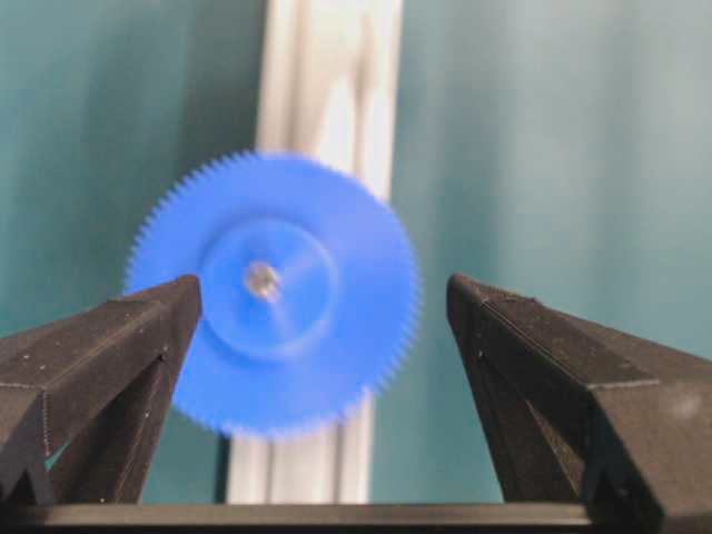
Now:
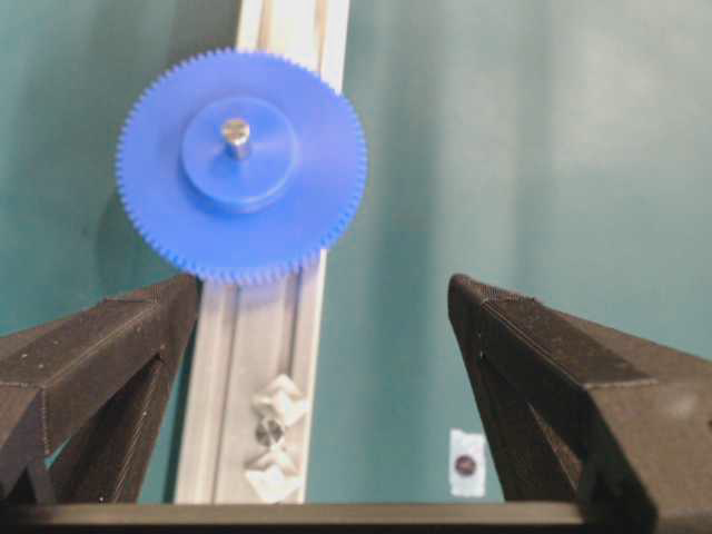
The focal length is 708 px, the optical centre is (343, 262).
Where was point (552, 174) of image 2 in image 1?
[651, 248]
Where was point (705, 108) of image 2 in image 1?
out of view
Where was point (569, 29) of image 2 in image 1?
[669, 51]
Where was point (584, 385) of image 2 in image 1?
on the gripper
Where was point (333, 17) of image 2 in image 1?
[371, 71]
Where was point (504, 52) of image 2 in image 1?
[587, 88]
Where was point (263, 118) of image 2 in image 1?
[291, 248]
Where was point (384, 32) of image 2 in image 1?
[435, 71]
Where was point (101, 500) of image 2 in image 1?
on the gripper
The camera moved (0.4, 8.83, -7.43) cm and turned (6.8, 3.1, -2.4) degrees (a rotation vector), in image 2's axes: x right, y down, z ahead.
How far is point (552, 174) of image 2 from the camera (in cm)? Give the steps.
Same point in image 1: (651, 248)
Lens distortion: small
With the camera's turn undone = (651, 248) rotated by (-6.8, -3.1, 2.4) degrees = (607, 344)
Parallax in y = 344 - 174 = 170 px
Pixels from centre = 344 - 262 = 82 px
Depth = (focal length * move down - pixels from centre * move ahead) / parallax = (708 * 8.83 - 82 * (-7.43)) / 170 = (6251.64 - (-609.26)) / 170 = 6860.9 / 170 = 40.4 cm
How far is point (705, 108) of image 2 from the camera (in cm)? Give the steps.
Same point in image 1: out of view, so can't triangulate
Depth: about 41.6 cm
